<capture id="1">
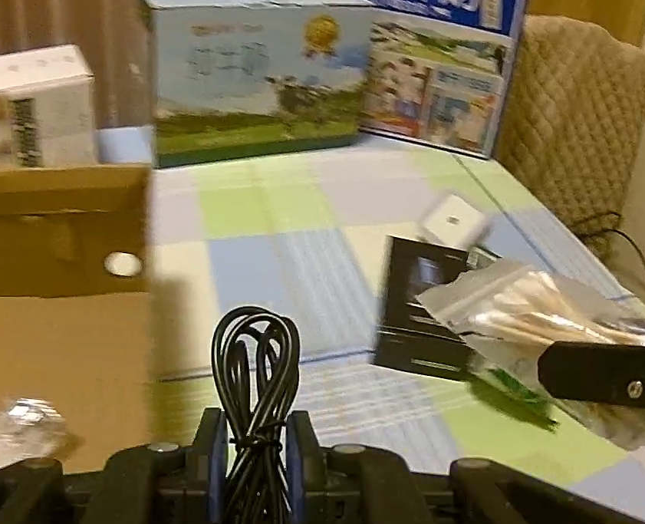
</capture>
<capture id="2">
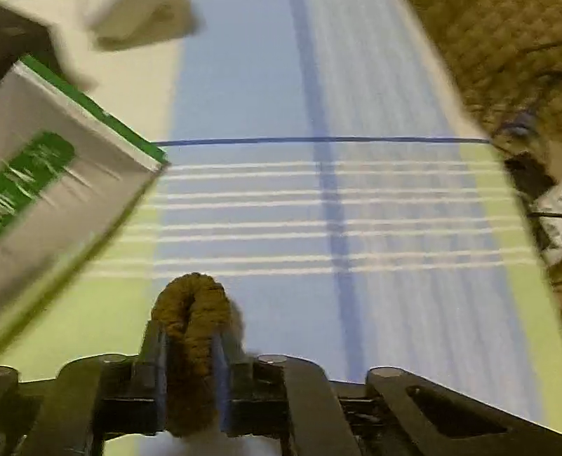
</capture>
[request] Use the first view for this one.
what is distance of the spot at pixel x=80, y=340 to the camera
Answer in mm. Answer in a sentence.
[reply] The spot at pixel x=80, y=340 lies at roughly 434 mm from the camera.
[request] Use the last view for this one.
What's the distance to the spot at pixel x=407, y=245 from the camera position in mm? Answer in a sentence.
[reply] The spot at pixel x=407, y=245 appears at a camera distance of 220 mm.
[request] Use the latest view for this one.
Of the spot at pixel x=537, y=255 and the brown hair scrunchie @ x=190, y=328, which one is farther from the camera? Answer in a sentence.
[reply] As for the brown hair scrunchie @ x=190, y=328 and the spot at pixel x=537, y=255, the farther away is the spot at pixel x=537, y=255.
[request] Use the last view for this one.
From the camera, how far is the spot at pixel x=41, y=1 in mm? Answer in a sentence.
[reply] The image puts the spot at pixel x=41, y=1 at a depth of 339 mm.
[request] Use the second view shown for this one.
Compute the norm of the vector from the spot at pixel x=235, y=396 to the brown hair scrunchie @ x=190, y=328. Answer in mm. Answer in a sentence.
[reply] Measured in 3D, the distance from the spot at pixel x=235, y=396 to the brown hair scrunchie @ x=190, y=328 is 48 mm.
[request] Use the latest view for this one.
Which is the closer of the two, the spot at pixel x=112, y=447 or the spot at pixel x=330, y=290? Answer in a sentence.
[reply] Between the spot at pixel x=112, y=447 and the spot at pixel x=330, y=290, the one more in the foreground is the spot at pixel x=112, y=447.
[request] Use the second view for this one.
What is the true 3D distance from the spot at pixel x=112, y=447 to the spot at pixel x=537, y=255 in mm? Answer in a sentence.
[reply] The real-world distance between the spot at pixel x=112, y=447 and the spot at pixel x=537, y=255 is approximately 193 mm.
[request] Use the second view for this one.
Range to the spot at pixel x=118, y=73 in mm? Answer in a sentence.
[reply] The estimated depth of the spot at pixel x=118, y=73 from the camera is 284 mm.
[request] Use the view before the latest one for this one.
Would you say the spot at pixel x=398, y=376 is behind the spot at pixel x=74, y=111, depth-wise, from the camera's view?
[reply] no
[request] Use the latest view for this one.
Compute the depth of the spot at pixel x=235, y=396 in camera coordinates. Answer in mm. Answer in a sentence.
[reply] Measured from the camera, the spot at pixel x=235, y=396 is 92 mm away.
